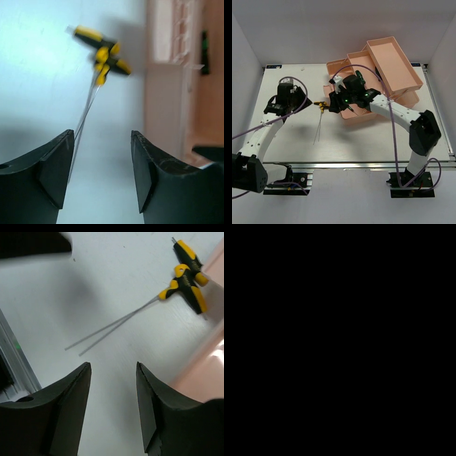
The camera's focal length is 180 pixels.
The fingertips would draw level with the handles at pixel column 188, row 274 after a forward move of 163mm.
The sideways correction needed to align the end effector with the rods at pixel column 100, row 331 is 32mm to the left.
Compared with the fingertips, the handles at pixel column 188, row 274 sit off to the side by 102mm to the right.
